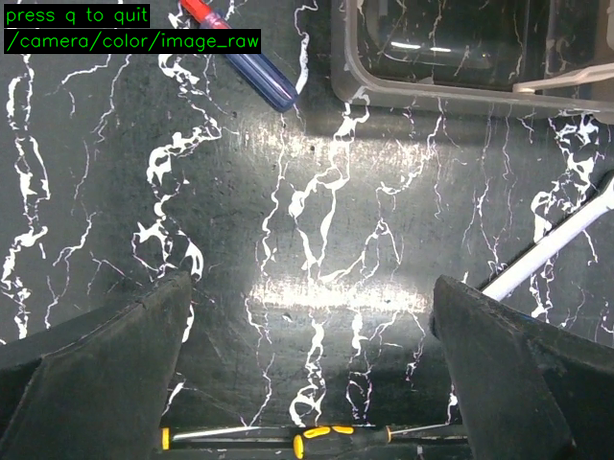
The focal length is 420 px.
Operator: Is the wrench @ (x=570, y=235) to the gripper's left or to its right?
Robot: Right.
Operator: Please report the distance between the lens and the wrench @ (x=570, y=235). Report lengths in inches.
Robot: 14.4 inches.
